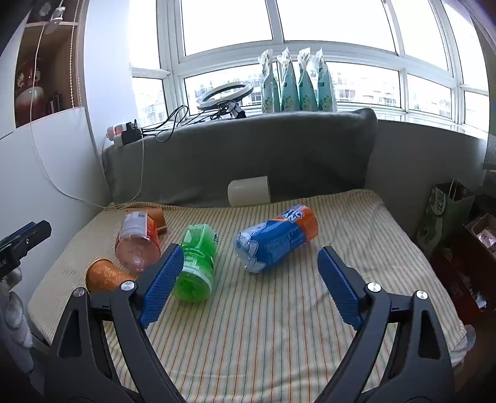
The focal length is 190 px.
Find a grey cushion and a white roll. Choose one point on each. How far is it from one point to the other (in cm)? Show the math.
Grey cushion: at (309, 154), depth: about 44.4 cm
White roll: at (252, 191), depth: about 44.5 cm
Gap across the image: about 16.6 cm
Depth gap = 44.5 - 44.4 = 0.1 cm
Total distance = sqrt(gap across the image^2 + depth gap^2) = sqrt(16.6^2 + 0.1^2) = 16.6 cm
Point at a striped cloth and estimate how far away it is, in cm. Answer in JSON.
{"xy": [269, 336], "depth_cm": 17.7}
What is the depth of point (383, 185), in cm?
45.2
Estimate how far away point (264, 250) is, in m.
0.246
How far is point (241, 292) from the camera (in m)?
0.244
